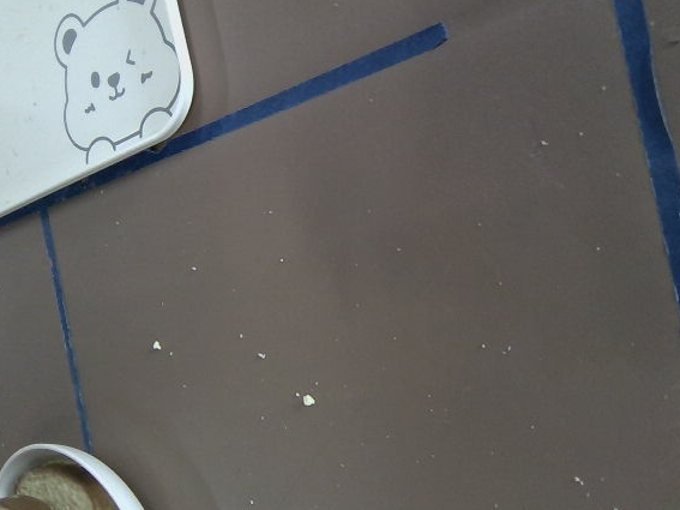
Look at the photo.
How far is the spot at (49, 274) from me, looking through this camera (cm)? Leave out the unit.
42.2
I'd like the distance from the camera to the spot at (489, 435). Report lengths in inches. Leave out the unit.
10.0
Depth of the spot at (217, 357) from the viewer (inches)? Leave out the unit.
13.3
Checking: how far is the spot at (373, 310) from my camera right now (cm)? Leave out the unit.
27.9
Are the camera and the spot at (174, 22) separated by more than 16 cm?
yes
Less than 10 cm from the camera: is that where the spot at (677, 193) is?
no
